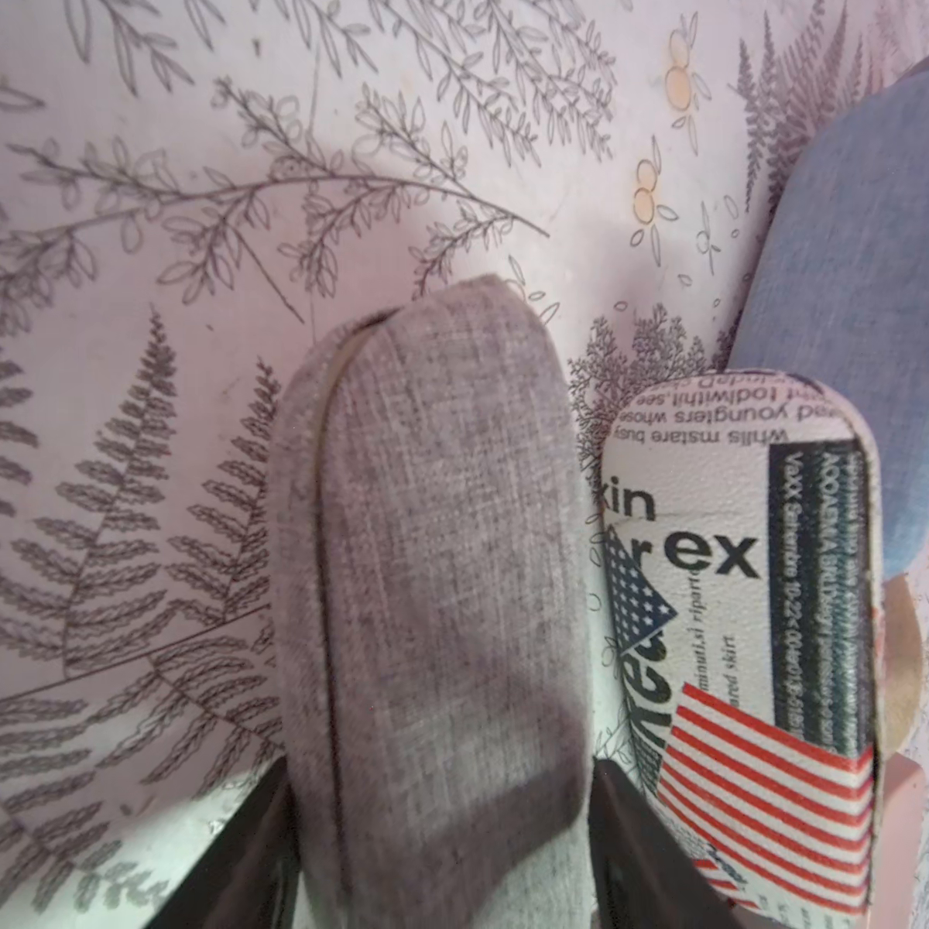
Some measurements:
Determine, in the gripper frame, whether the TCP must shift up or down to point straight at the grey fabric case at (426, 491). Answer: up
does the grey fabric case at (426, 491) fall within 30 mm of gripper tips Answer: no
